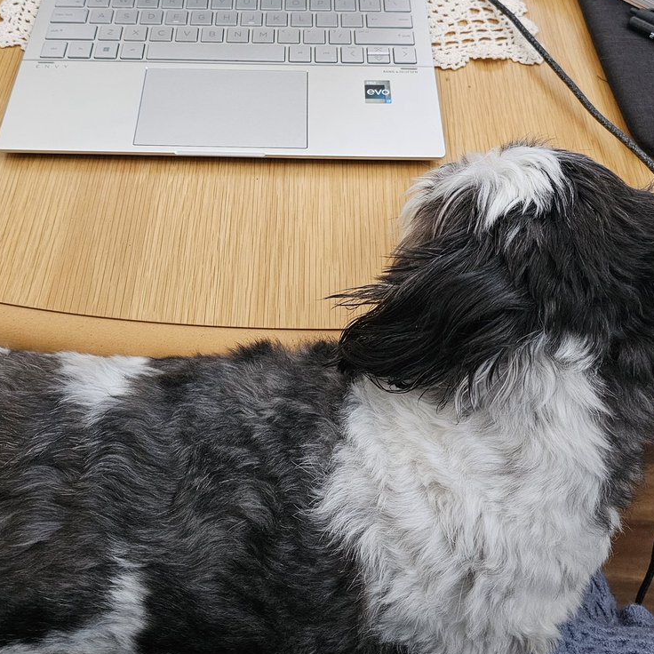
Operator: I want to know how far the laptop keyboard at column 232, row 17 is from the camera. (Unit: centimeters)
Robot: 80.3 centimeters
